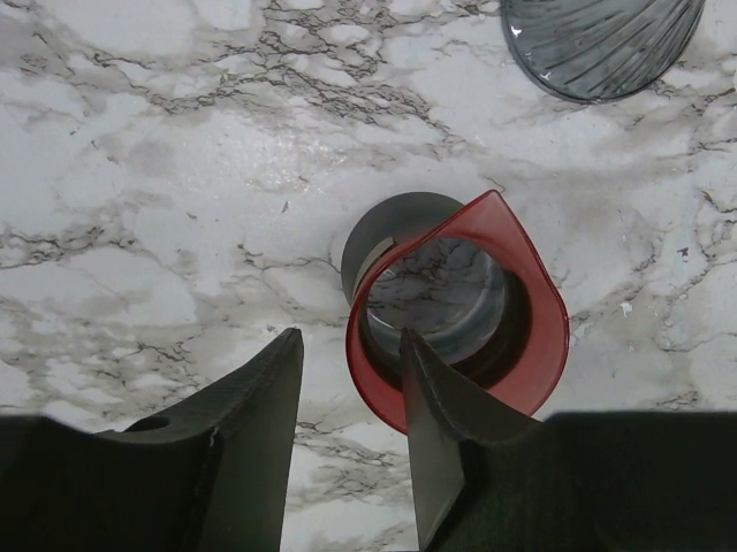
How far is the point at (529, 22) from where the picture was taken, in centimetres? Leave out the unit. 24.2
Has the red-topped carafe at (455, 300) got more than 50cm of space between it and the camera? Nope.
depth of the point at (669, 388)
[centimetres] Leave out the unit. 29.0
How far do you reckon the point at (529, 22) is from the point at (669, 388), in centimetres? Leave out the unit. 24.1
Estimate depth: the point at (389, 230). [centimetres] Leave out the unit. 25.3
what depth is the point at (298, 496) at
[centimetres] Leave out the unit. 30.8
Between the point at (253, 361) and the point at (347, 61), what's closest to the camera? point at (253, 361)
